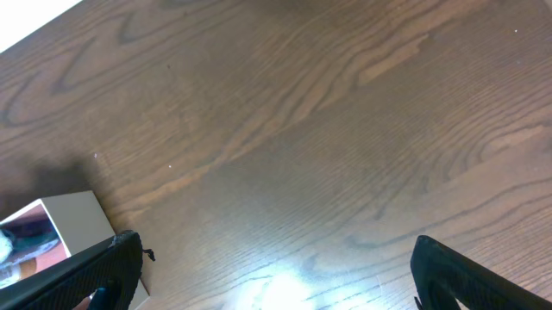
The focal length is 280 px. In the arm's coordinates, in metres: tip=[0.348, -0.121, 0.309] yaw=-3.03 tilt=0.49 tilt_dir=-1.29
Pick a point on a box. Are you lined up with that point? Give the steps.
Box: at (73, 211)
Spot straight below the gripper: (293, 189)
Gap right in the image ≈ -0.301 m
Gap up in the image ≈ -0.032 m
Image right, in the arm's axes = (cos(yaw), sin(yaw)) = (cos(-3.03), sin(-3.03)) = (-0.994, -0.111)
Image up, in the arm's axes = (-sin(yaw), cos(yaw)) = (0.111, -0.994)
Move = gap right × image right + gap up × image up = -0.301 × (-0.994, -0.111) + (-0.032) × (0.111, -0.994) = (0.296, 0.065) m
New position = tip + move = (0.348, -0.121) + (0.296, 0.065) = (0.644, -0.056) m
Distance to move = √(0.296² + 0.065²) = 0.303 m
Lined up (within 0.02 m)? 0.303 ≥ 0.02, so no
